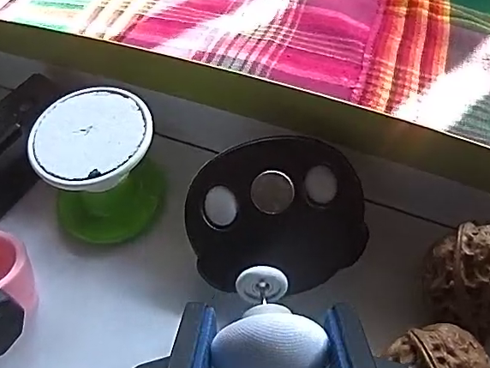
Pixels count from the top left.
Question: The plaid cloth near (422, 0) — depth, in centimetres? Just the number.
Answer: 23.2

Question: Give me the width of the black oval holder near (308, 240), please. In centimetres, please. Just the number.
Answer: 4.6

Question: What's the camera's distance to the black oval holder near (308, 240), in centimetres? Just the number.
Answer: 12.8

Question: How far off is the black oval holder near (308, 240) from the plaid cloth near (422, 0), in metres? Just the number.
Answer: 0.159

